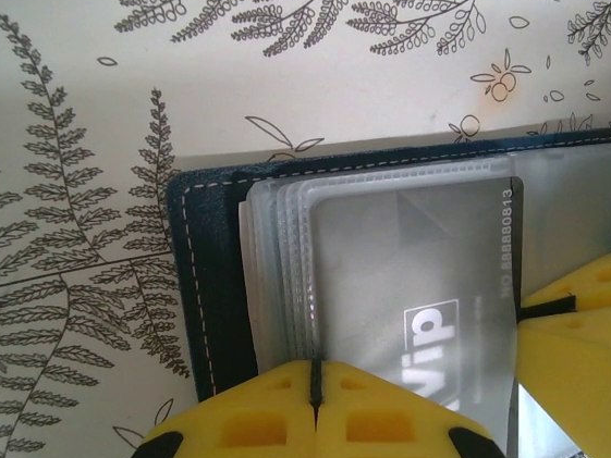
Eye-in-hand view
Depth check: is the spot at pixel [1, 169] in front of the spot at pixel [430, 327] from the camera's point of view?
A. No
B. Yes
B. Yes
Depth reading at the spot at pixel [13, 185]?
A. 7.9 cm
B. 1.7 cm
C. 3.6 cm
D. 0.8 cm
A. 7.9 cm
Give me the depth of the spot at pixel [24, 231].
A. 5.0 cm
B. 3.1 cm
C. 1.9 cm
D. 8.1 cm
D. 8.1 cm
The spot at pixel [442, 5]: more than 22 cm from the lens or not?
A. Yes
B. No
B. No
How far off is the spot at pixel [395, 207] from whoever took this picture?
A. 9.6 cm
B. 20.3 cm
A. 9.6 cm
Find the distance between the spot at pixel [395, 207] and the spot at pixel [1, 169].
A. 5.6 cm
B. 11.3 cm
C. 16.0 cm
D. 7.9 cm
D. 7.9 cm
